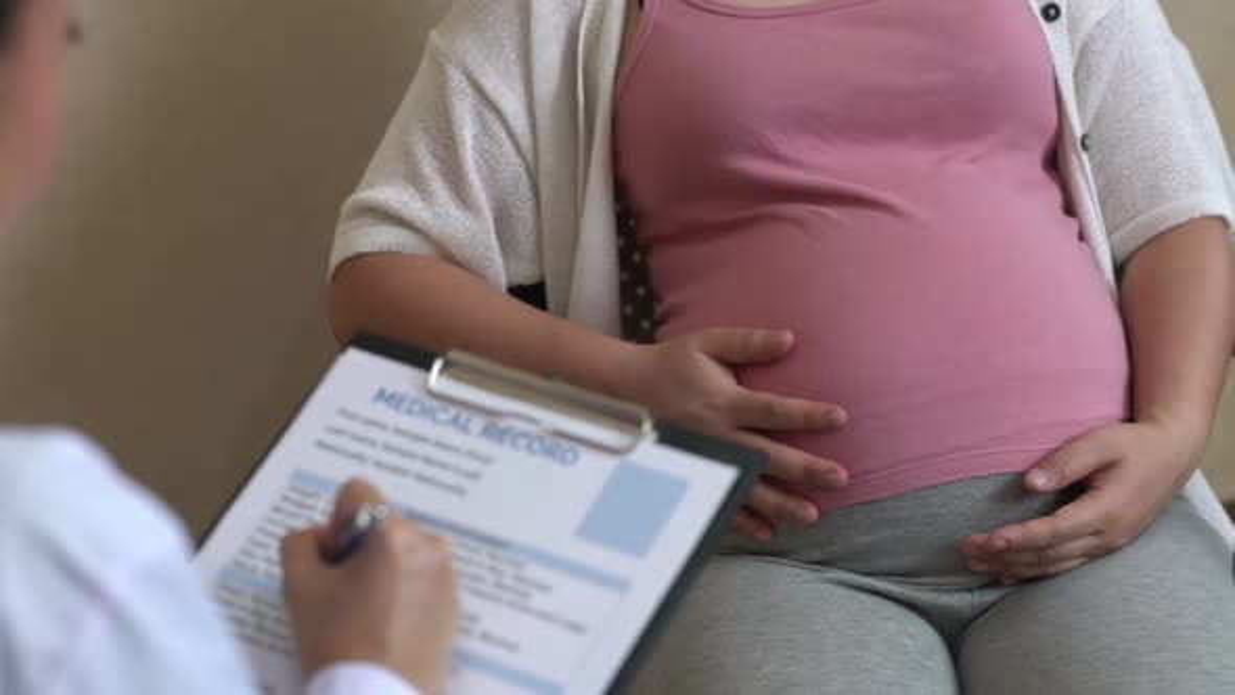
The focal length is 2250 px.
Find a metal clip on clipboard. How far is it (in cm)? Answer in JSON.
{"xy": [541, 402], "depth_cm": 110.5}
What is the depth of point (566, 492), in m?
1.077
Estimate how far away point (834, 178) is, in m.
1.328
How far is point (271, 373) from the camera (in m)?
1.611
